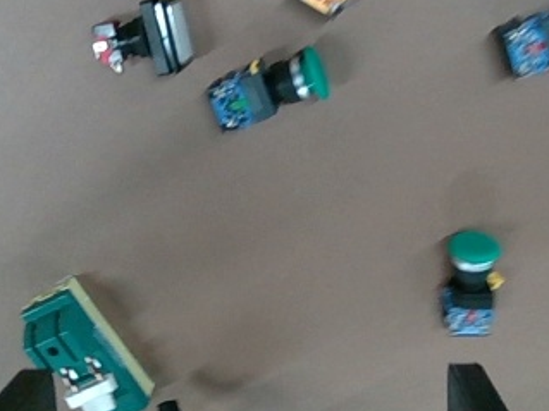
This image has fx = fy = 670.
**Point to a switch, then give the depth in centimeters. Answer "none" if you can't see it.**
[86, 351], 51.9 cm

**Is the spot at [23, 286] at less than 20 cm from the camera?**
No

